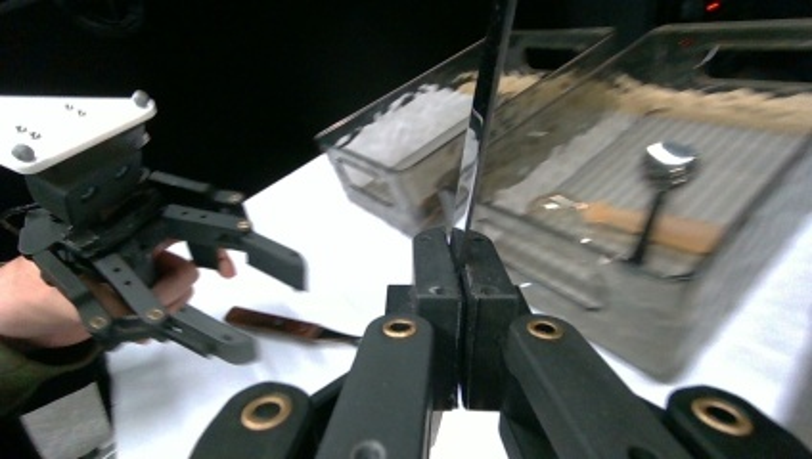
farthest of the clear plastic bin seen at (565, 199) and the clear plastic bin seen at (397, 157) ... clear plastic bin seen at (397, 157)
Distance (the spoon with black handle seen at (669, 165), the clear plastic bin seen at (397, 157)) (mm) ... 264
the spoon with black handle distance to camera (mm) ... 299
